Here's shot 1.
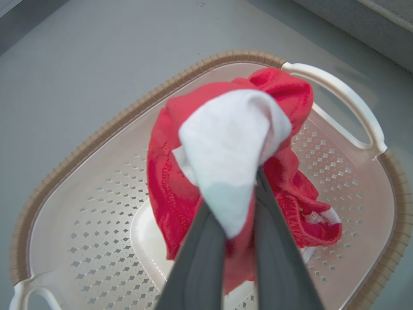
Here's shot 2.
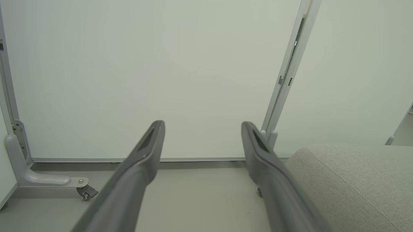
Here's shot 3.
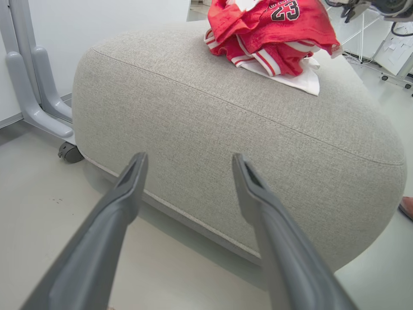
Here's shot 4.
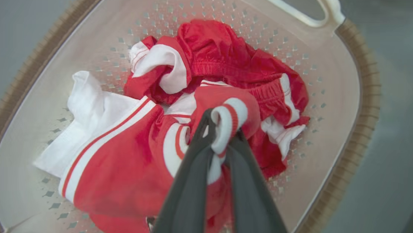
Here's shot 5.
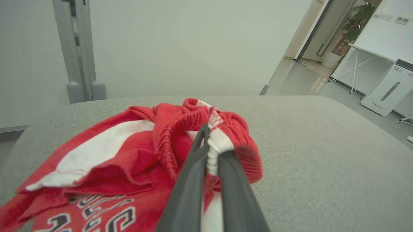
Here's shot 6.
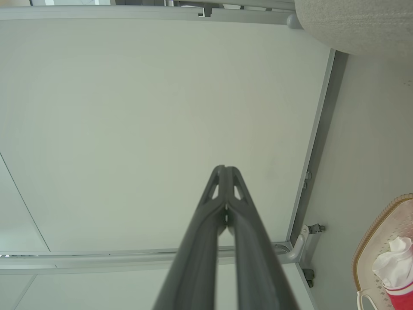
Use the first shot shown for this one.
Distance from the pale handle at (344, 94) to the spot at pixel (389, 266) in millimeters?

137

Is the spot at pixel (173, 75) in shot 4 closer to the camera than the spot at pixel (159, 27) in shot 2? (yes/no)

yes

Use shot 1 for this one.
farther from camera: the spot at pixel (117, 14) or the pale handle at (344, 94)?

spot at pixel (117, 14)

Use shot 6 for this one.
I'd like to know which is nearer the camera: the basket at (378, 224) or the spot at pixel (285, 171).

basket at (378, 224)

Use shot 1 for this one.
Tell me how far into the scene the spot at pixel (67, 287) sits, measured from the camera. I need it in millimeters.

188

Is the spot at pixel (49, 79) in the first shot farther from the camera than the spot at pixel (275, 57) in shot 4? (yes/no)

yes

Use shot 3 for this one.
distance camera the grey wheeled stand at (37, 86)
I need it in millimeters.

504

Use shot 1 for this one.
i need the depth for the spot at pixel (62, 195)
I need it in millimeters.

193

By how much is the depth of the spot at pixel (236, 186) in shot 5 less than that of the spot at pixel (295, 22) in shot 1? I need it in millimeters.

307

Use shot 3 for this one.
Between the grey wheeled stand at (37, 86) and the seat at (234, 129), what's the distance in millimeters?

560

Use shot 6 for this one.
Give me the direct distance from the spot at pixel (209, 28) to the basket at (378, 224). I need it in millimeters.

642

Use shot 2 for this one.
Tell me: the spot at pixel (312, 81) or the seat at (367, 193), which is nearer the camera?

seat at (367, 193)

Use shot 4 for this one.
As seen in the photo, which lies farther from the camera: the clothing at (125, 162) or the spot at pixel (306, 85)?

spot at pixel (306, 85)

